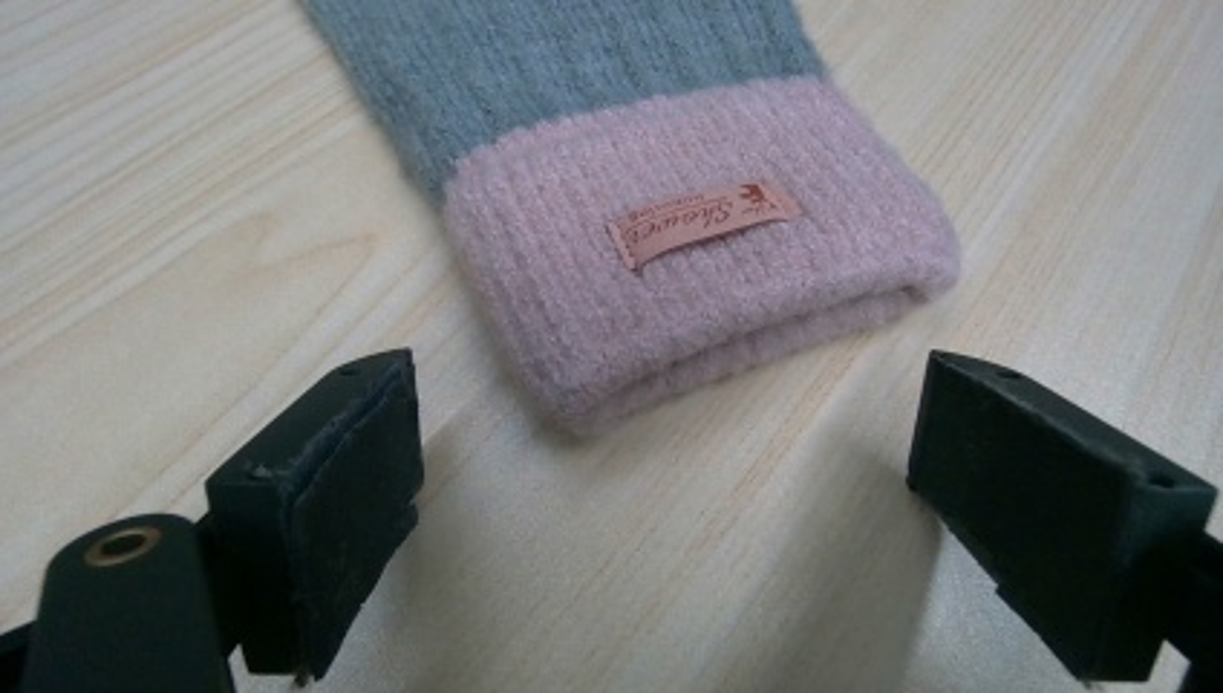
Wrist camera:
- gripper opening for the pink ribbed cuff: 3.1 inches
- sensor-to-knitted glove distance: 4.1 inches
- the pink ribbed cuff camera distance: 3.8 inches
